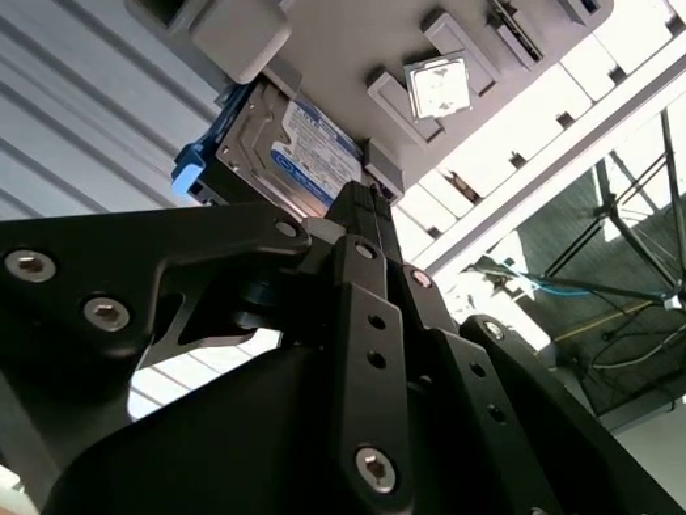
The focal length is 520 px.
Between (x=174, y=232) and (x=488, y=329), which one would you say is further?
(x=488, y=329)

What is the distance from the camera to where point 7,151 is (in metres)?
0.371

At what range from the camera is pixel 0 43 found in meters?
0.331

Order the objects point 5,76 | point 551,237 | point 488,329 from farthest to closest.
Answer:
1. point 551,237
2. point 5,76
3. point 488,329

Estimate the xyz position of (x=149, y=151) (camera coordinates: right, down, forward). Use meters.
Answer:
(-0.139, -0.077, 0.370)

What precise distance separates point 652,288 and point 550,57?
134.0cm

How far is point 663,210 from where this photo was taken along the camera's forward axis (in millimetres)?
1314

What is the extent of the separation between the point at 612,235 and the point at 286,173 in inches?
52.02

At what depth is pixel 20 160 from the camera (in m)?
0.375

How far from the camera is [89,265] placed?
78 mm

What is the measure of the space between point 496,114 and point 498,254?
110.3cm

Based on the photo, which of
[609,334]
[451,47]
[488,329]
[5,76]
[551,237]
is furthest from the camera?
[609,334]

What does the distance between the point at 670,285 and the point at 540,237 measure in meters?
0.360

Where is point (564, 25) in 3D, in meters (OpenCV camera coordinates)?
(0.133, -0.139, 0.311)

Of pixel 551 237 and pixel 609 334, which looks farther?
pixel 609 334

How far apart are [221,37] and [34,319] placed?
153 mm

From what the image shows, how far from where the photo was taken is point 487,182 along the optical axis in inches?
14.92

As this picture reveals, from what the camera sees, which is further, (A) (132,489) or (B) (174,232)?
(B) (174,232)

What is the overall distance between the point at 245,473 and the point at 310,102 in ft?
0.975

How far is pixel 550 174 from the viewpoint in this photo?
374mm

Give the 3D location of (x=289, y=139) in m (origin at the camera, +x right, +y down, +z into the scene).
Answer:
(-0.028, -0.061, 0.269)

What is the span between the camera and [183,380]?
0.496m

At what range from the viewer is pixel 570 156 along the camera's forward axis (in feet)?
1.203
